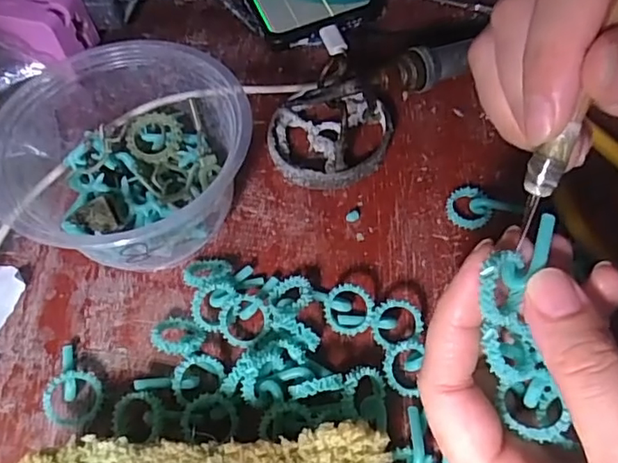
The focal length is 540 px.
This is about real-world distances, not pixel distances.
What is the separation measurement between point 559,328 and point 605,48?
0.08 metres

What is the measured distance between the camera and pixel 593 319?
0.15 meters

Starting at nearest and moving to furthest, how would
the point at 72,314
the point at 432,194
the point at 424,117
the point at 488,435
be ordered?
the point at 488,435
the point at 72,314
the point at 432,194
the point at 424,117

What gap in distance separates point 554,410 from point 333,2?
271 mm

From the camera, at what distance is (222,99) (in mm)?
257

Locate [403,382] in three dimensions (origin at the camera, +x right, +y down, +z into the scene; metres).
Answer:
(0.041, 0.065, 0.235)

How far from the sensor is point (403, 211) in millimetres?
283

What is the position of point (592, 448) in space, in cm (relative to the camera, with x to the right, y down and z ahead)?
(7.4, 5.6, 14.1)

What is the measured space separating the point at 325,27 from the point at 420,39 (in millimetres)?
66

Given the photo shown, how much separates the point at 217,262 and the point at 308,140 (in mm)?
88

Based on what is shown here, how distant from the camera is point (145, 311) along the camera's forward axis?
261 millimetres

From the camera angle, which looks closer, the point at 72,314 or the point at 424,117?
the point at 72,314

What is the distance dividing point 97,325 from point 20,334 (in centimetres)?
3.7

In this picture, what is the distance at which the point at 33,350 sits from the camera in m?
0.25

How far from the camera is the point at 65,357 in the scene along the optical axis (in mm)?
244

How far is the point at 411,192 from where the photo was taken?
288mm

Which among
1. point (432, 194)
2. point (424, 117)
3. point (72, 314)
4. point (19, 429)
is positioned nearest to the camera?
point (19, 429)

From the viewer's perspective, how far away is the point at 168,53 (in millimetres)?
265

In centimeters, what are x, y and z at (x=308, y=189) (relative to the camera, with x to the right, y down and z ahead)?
(0.0, -2.3, 29.1)

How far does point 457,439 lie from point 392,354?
0.06 meters

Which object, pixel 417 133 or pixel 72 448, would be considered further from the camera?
pixel 417 133

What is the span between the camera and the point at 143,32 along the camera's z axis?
1.205ft
